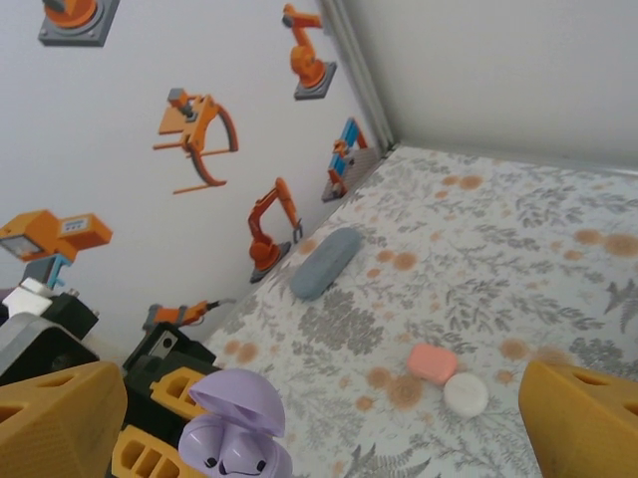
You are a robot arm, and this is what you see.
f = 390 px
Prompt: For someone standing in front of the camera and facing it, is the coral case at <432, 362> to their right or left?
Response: left

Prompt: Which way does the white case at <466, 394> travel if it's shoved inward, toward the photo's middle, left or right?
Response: left

